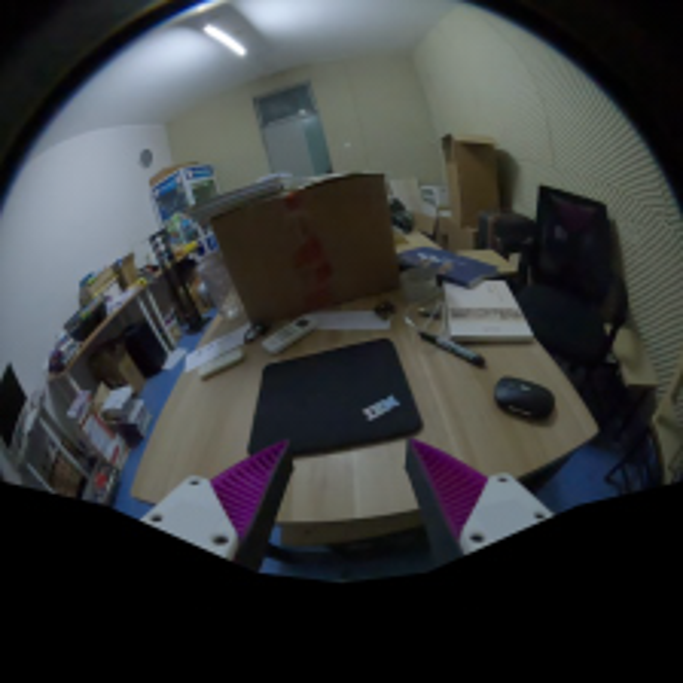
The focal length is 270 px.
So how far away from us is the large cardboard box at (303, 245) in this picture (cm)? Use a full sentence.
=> The large cardboard box at (303, 245) appears at a camera distance of 57.9cm.
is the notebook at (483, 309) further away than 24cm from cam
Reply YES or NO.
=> YES
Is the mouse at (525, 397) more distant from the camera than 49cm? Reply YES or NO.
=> NO
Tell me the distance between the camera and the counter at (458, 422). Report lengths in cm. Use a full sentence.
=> The counter at (458, 422) has a depth from the camera of 33.5cm.
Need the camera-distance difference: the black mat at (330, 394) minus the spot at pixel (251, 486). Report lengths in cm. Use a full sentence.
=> The black mat at (330, 394) is more remote from the camera than the spot at pixel (251, 486) by 32.5cm.
